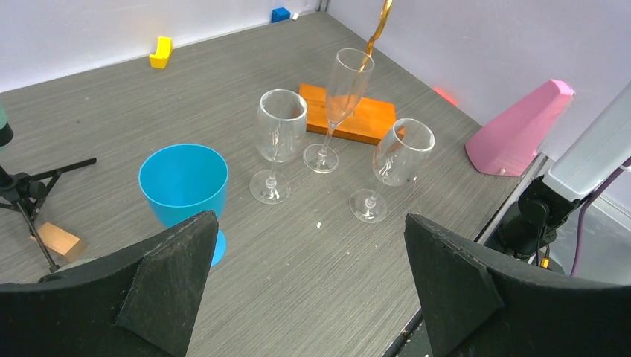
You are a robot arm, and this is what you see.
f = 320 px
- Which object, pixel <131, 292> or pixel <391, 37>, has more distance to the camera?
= pixel <391, 37>
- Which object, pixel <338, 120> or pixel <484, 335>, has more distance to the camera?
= pixel <338, 120>
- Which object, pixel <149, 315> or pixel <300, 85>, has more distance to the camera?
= pixel <300, 85>
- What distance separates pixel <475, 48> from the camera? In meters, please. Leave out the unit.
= 0.739
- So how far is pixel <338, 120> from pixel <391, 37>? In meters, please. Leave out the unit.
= 0.501
